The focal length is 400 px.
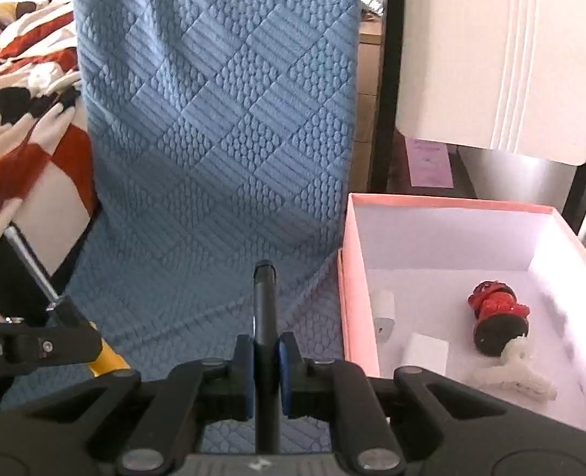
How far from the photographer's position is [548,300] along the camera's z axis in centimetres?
45.1

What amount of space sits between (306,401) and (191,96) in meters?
0.438

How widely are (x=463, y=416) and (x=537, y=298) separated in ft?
1.648

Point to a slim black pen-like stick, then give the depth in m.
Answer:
(265, 314), 0.128 m

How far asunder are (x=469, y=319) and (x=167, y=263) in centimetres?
41.6

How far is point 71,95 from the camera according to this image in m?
0.512

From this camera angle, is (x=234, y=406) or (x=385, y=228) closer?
(x=234, y=406)

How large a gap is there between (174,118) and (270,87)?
0.429 ft

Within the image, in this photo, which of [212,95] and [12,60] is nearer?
[212,95]

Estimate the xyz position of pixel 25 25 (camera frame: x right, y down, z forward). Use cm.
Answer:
(-72.2, -60.6, 80.7)

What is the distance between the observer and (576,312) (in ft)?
1.281

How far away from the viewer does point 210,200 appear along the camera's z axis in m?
0.534

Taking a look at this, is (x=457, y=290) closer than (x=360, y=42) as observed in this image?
No

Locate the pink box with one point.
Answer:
(350, 314)

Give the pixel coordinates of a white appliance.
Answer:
(510,59)

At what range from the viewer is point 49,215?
45.8cm

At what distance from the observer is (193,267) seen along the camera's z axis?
54.5 centimetres

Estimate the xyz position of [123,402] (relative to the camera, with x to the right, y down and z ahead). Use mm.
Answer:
(-34, 34, 71)

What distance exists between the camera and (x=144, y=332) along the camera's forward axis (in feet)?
1.517

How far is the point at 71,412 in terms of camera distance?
67 mm
